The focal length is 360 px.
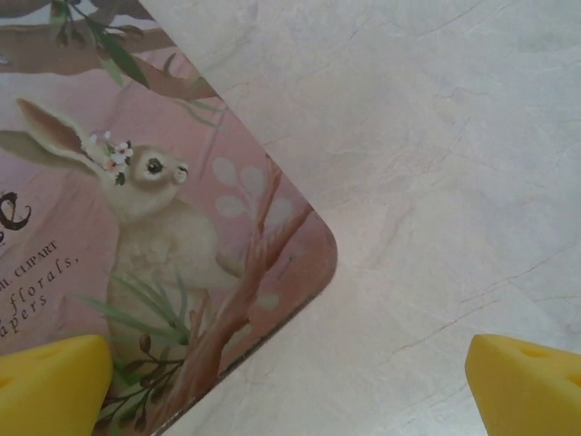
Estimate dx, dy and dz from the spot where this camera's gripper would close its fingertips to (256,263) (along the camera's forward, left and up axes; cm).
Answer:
(0.5, 0.9, 2.3)

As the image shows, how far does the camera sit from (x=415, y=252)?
0.189 meters

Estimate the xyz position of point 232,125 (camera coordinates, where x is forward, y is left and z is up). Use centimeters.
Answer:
(10.4, 1.5, 2.7)

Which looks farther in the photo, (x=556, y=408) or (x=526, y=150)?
(x=526, y=150)

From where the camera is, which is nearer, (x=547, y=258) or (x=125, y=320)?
(x=125, y=320)

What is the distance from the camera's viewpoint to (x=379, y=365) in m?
0.181

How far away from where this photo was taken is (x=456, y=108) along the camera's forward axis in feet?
0.655

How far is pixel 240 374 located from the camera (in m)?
0.177

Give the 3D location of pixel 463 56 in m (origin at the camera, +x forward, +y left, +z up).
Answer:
(0.204, -0.103, 0.094)

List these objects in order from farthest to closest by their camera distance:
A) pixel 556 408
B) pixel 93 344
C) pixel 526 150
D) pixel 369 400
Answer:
pixel 526 150 → pixel 369 400 → pixel 93 344 → pixel 556 408

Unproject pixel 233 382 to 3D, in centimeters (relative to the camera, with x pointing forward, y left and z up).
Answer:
(17.6, 2.6, -8.1)

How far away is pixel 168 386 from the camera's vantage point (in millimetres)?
94

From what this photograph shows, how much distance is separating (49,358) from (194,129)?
0.219 ft

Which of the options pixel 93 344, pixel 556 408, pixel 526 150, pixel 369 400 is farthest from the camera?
pixel 526 150

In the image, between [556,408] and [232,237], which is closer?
[556,408]

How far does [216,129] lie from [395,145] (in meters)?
0.123

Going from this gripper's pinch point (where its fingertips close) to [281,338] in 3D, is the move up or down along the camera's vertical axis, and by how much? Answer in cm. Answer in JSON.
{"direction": "down", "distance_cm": 2.5}

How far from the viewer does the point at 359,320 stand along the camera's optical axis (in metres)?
0.183

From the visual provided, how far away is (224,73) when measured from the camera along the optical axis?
194 millimetres

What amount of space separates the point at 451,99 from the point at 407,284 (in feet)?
0.352

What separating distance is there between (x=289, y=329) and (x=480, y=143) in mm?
146

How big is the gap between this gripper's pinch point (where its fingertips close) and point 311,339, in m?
0.092

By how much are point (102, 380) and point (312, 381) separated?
0.114 m

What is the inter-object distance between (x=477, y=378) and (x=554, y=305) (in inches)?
5.43

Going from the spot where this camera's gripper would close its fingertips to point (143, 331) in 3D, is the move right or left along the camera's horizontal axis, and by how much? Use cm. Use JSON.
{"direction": "left", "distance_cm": 3.9}

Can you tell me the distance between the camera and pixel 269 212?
100mm

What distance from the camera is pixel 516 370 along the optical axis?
75 millimetres
